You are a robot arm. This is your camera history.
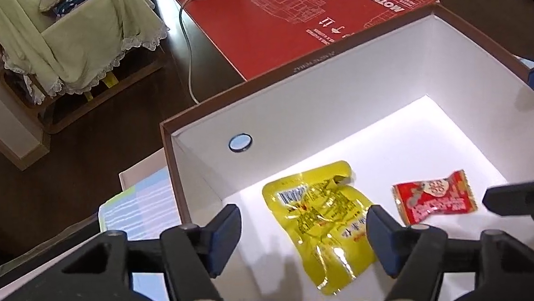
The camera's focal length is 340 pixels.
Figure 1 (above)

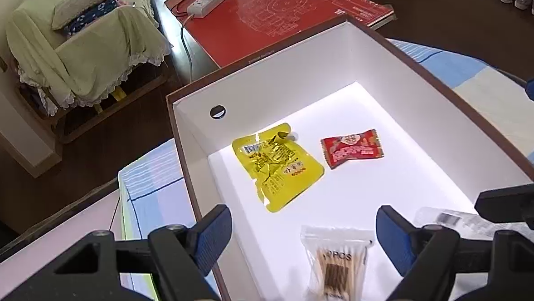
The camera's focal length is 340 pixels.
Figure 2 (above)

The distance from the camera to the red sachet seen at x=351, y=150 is 39 cm.
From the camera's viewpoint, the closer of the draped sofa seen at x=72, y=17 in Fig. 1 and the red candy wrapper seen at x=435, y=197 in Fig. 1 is the red candy wrapper.
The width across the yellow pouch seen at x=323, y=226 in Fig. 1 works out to 7 cm.
